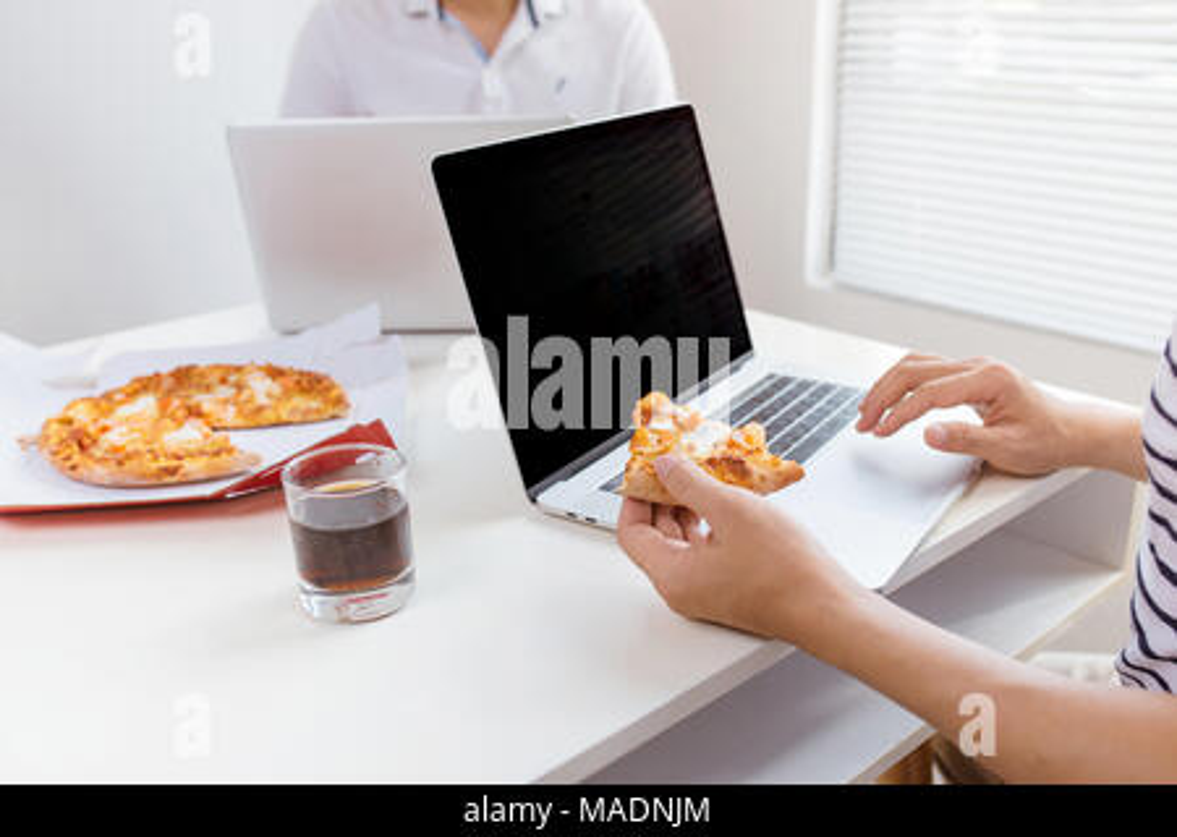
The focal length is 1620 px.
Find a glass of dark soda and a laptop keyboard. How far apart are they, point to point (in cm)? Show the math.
Glass of dark soda: at (351, 532), depth ≈ 86.3 cm
Laptop keyboard: at (791, 414), depth ≈ 105.6 cm
Gap in the image plane ≈ 26.6 cm
Depth gap = 105.6 - 86.3 = 19.3 cm
Distance = √(gap in the image plane² + depth gap²) = √(26.6² + 19.3²) = 32.9 cm
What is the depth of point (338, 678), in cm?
82.0
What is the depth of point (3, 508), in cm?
95.6
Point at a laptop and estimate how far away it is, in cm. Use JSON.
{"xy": [639, 302], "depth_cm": 105.9}
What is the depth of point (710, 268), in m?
1.138
